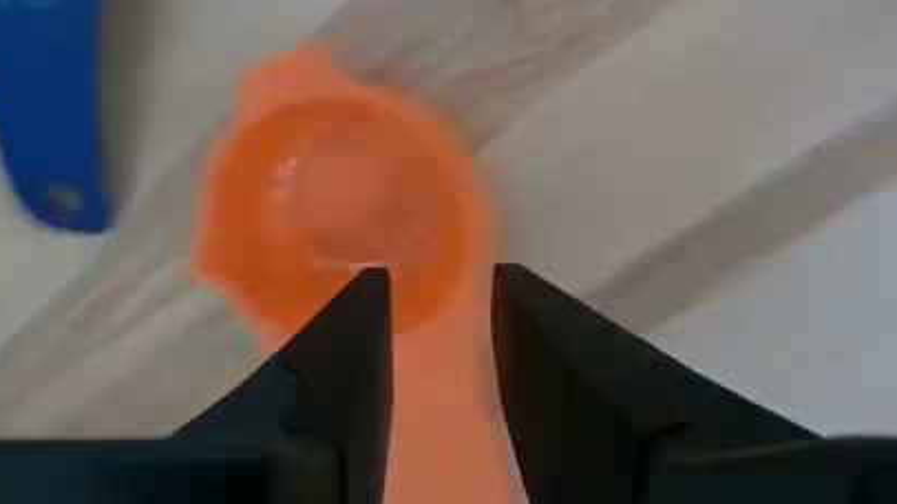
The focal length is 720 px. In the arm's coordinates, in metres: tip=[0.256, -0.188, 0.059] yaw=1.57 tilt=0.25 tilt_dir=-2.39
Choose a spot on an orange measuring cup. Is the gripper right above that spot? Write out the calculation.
Orange measuring cup: pixel (345, 191)
Where the gripper would land: (458, 227)
Error right in the image: about -0.028 m
Error up in the image: about 0.004 m
Image right, in the arm's axes = (cos(yaw), sin(yaw)) = (cos(1.57), sin(1.57)) = (0.001, 1.000)
Image up, in the arm's axes = (-sin(yaw), cos(yaw)) = (-1.000, 0.001)
Move = error right * image right + error up * image up = -0.028 * (0.001, 1.000) + 0.004 * (-1.000, 0.001) = (-0.004, -0.028) m
Target = tip + move = (0.256, -0.188) + (-0.004, -0.028) = (0.252, -0.216) m
Distance to move = sqrt((-0.004)^2 + (-0.028)^2) = 0.028 m
Lined up (within 0.02 m)? 0.028 >= 0.02, so no
